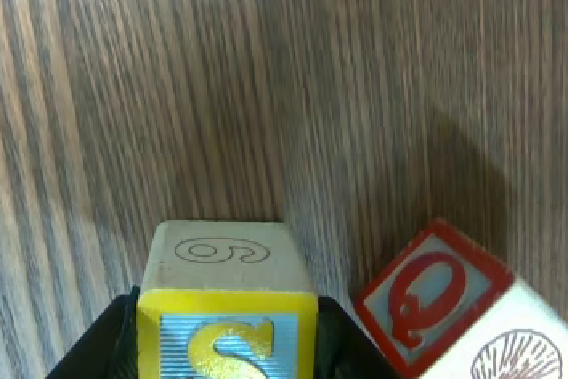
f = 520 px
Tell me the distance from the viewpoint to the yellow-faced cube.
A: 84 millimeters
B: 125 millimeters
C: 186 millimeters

A

